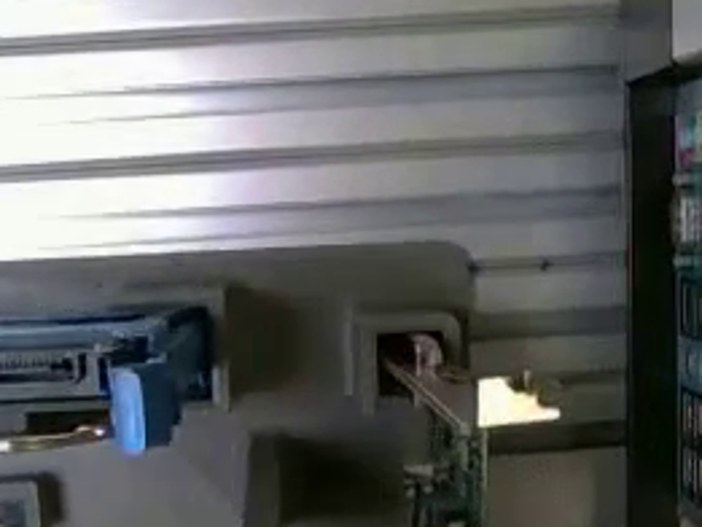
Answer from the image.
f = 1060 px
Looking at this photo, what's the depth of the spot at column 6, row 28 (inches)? 13.4 inches or so.
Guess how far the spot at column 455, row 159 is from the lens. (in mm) Estimated at 351 millimeters.
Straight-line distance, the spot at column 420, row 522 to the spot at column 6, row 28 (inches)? That's roughly 7.9 inches.
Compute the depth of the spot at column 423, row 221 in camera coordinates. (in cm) Looks like 35.1 centimeters.
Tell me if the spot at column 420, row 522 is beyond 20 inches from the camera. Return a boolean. False
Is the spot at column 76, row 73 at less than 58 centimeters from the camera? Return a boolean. True
